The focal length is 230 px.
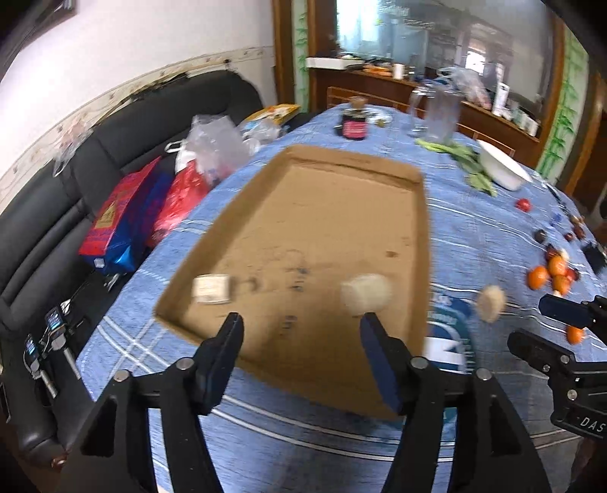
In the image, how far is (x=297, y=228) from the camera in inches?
10.18

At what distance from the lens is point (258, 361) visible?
168 mm

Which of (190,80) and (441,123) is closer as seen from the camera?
(441,123)

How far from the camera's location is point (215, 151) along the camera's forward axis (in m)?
0.636

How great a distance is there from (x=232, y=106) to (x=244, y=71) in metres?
0.413

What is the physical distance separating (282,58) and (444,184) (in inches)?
52.80

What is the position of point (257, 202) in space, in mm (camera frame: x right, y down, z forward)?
(-57, -66, 285)

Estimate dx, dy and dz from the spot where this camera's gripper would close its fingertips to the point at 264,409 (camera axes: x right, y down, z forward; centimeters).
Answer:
(-2.8, 8.0, 1.3)

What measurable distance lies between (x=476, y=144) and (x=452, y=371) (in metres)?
0.642

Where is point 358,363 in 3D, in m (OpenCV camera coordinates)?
(0.044, 0.085, 0.165)

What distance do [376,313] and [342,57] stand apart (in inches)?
49.04

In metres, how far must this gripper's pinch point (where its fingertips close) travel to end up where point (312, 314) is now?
0.065

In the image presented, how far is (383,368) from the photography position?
0.078 metres

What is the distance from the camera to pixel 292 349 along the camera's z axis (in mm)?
174

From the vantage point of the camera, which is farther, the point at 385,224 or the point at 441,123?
the point at 441,123

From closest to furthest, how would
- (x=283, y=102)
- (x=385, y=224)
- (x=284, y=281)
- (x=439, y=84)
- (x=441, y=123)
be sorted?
(x=284, y=281) → (x=385, y=224) → (x=441, y=123) → (x=439, y=84) → (x=283, y=102)

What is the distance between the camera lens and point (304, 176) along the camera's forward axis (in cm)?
33.1

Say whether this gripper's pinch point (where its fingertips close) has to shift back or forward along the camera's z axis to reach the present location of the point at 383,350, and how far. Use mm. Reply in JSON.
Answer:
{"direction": "back", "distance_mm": 49}

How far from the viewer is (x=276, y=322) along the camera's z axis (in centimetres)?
18.8

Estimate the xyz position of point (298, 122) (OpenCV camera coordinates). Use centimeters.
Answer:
(-2.1, -67.2, 105.0)

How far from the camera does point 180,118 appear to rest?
812 millimetres

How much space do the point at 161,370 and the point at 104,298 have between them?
67.2cm

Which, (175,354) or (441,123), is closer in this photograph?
(175,354)

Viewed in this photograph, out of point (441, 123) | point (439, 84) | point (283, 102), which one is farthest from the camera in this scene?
point (283, 102)

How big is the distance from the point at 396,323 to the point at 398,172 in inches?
8.50

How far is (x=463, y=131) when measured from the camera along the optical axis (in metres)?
0.725

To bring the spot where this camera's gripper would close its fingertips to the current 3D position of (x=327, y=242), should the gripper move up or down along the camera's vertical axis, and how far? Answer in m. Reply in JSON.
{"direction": "up", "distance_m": 0.047}
